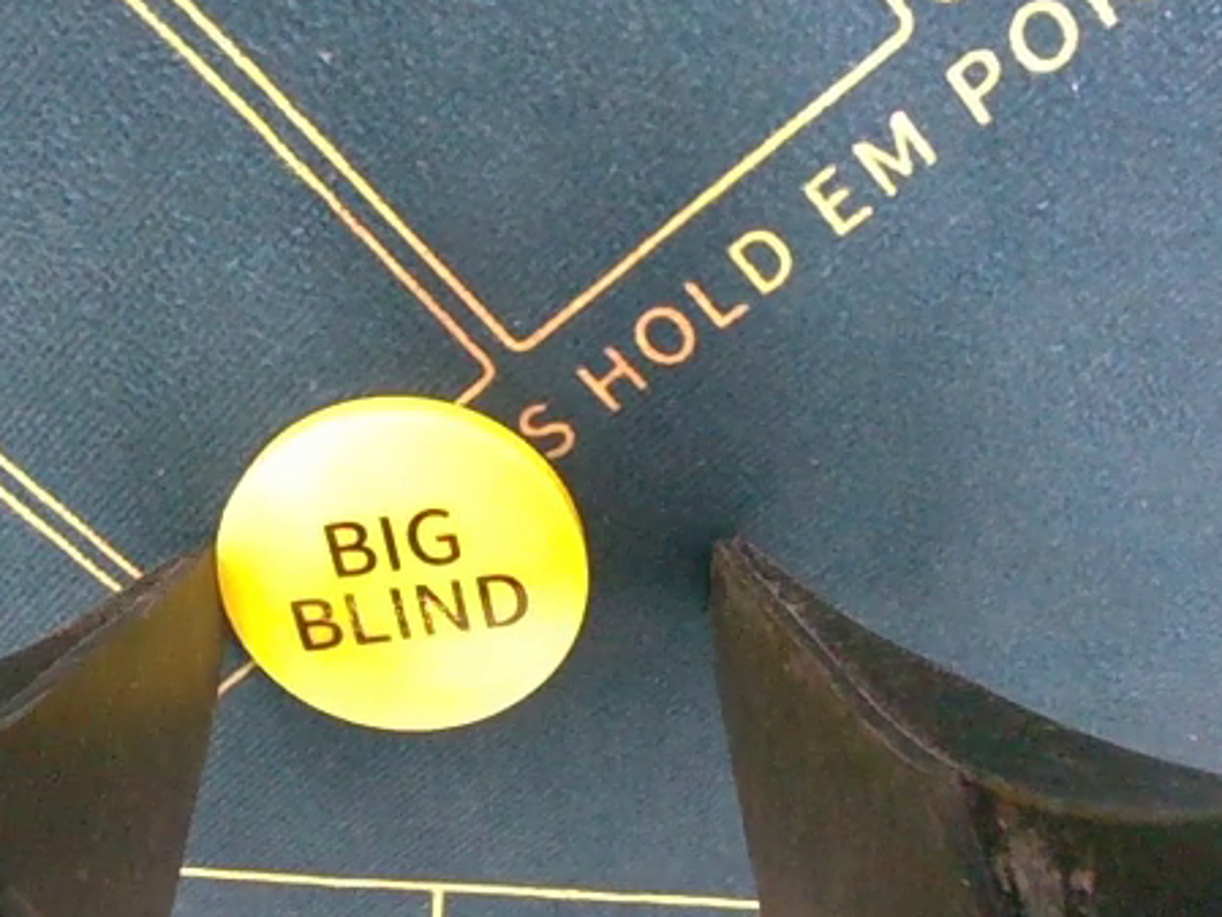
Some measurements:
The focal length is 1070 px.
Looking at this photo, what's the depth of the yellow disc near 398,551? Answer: 140 millimetres
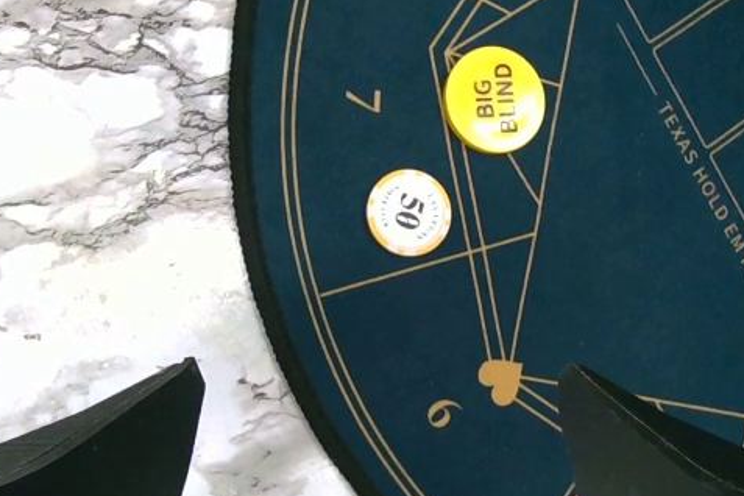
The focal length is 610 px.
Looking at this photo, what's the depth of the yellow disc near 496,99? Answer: 291 millimetres
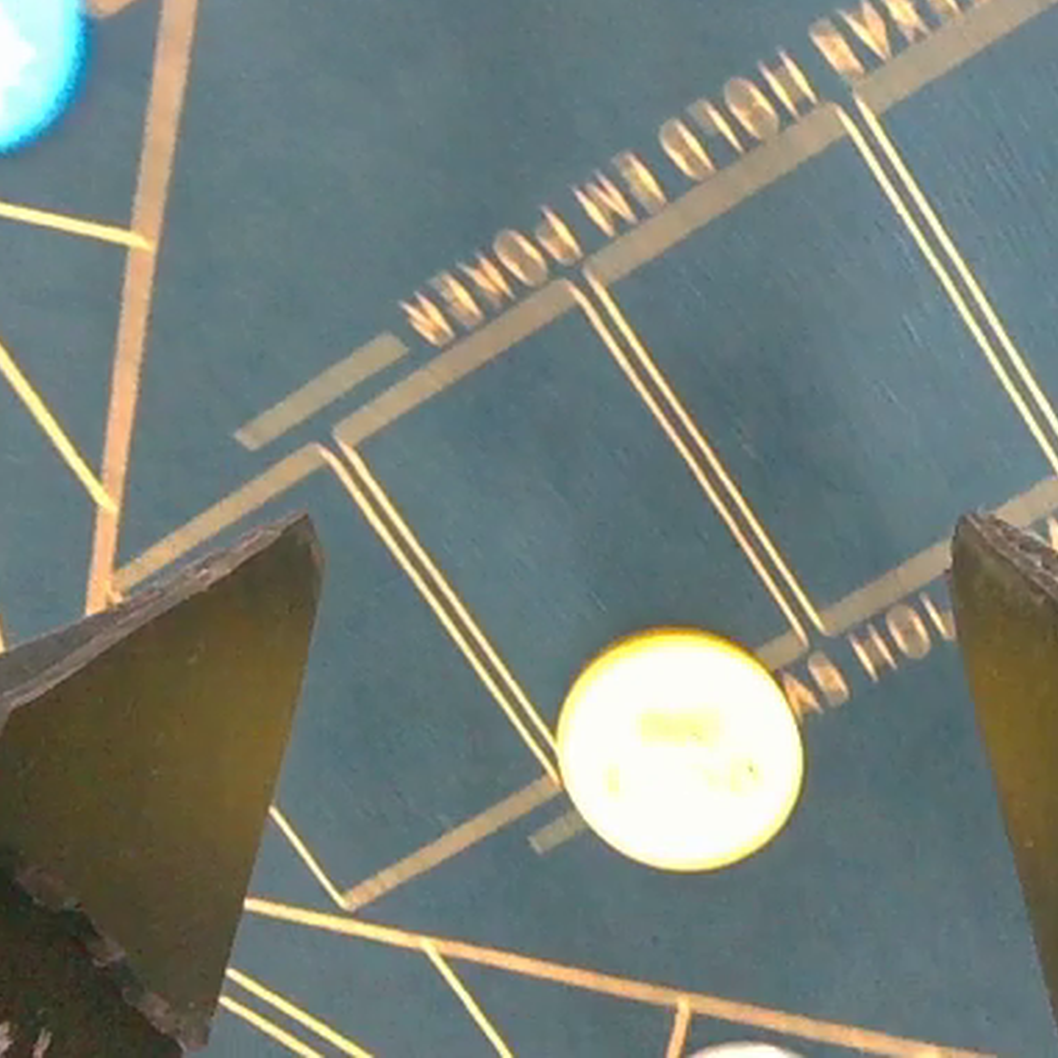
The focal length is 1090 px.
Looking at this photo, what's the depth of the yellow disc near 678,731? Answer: 230 millimetres
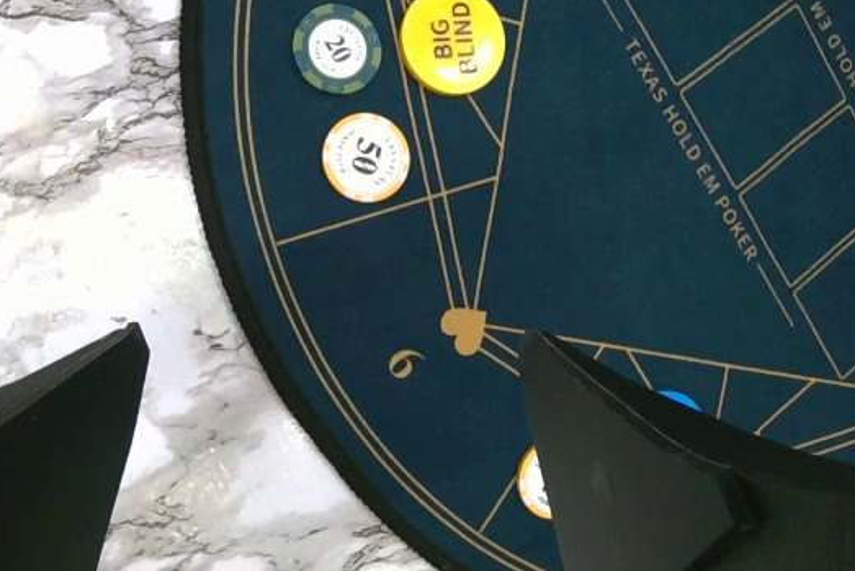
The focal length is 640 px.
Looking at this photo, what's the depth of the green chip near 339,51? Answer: 286 millimetres
